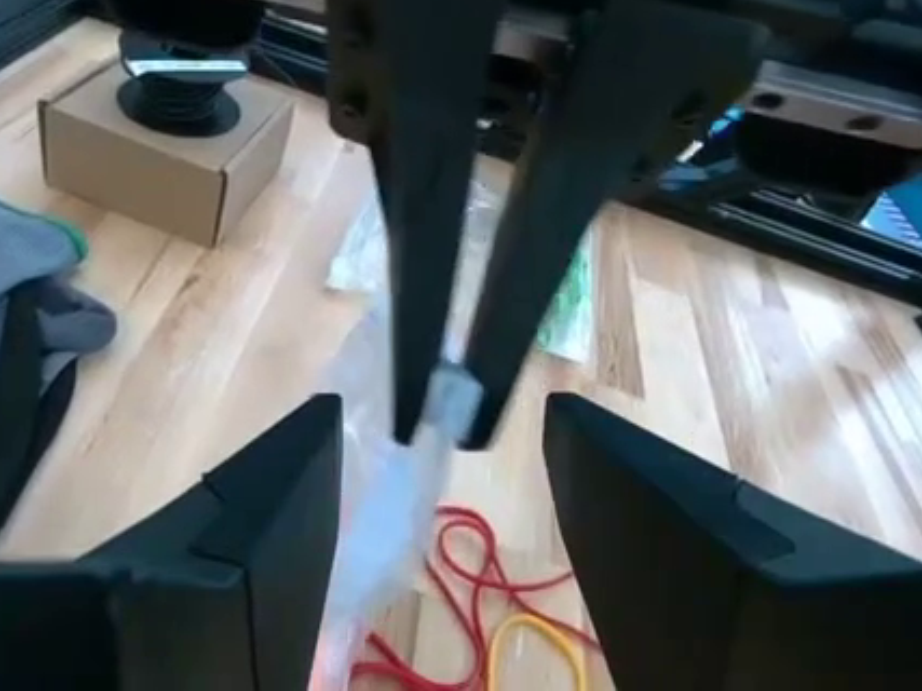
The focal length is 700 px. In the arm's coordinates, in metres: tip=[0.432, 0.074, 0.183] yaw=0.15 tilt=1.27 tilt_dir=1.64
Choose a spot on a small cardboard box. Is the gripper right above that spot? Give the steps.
Small cardboard box: pixel (182, 184)
Spot straight below the gripper: (444, 446)
Gap right in the picture ≈ -0.093 m
Gap up in the picture ≈ 0.258 m
Picture right, in the arm's axes = (cos(yaw), sin(yaw)) = (cos(0.15), sin(0.15)) = (0.989, 0.149)
Picture up, in the arm's axes = (-sin(yaw), cos(yaw)) = (-0.149, 0.989)
Move = gap right × picture right + gap up × picture up = -0.093 × (0.989, 0.149) + 0.258 × (-0.149, 0.989) = (-0.130, 0.241) m
New position = tip + move = (0.432, 0.074) + (-0.130, 0.241) = (0.302, 0.315) m
Length of the move = √((-0.130)² + 0.241²) = 0.274 m
Lined up (within 0.02 m)? 0.274 ≥ 0.02, so no
